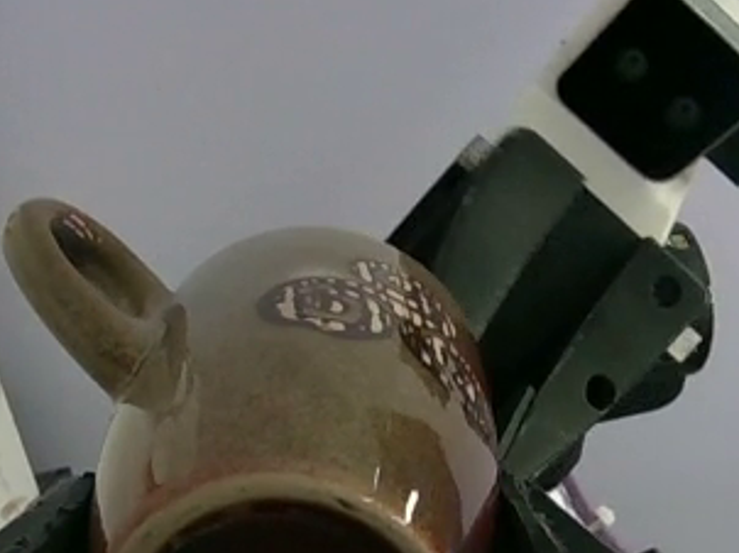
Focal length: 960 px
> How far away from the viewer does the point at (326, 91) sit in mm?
The point at (326, 91) sits about 733 mm away.
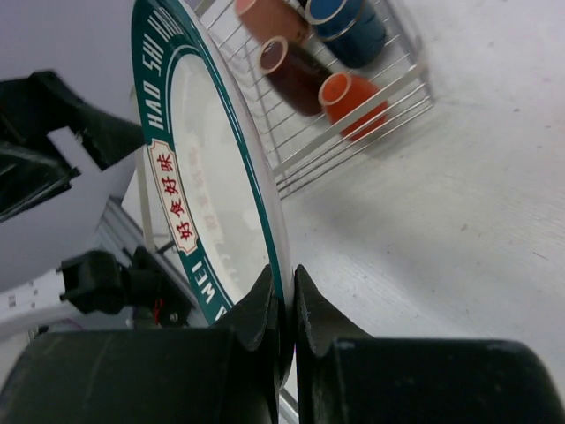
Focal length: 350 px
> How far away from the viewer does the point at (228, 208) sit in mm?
The point at (228, 208) sits about 228 mm away.
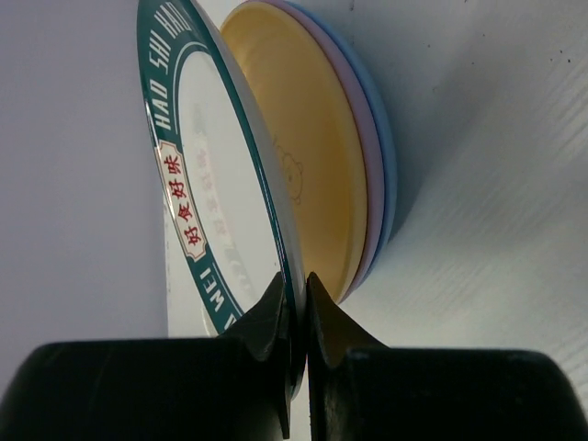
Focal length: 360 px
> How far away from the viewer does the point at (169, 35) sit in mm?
The point at (169, 35) sits about 171 mm away.
